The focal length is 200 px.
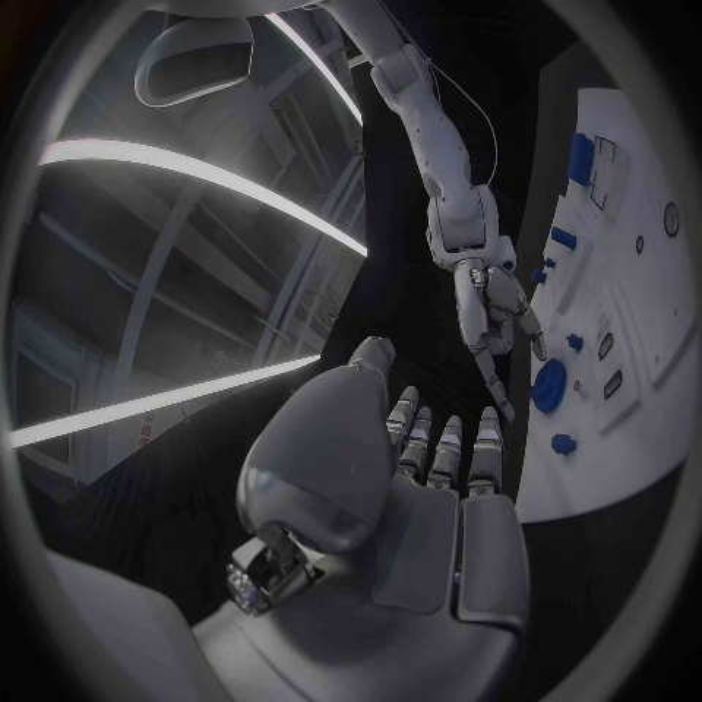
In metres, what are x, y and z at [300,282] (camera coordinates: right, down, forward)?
(-0.699, -0.717, 2.464)

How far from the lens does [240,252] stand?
1.941 m

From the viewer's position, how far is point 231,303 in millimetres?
1993

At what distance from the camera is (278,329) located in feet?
7.946

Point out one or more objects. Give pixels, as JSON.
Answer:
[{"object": "gear", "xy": [550, 383]}]

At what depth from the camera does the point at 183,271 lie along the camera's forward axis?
4.924 ft

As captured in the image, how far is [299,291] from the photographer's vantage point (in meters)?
2.462

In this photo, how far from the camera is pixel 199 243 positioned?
1531 mm

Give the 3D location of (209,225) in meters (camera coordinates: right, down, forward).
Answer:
(-1.485, -1.039, 1.581)

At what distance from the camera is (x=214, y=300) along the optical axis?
6.042ft

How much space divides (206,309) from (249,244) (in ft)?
2.494

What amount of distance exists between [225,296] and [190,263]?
19.22 inches

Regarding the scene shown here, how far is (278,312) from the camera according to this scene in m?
2.388
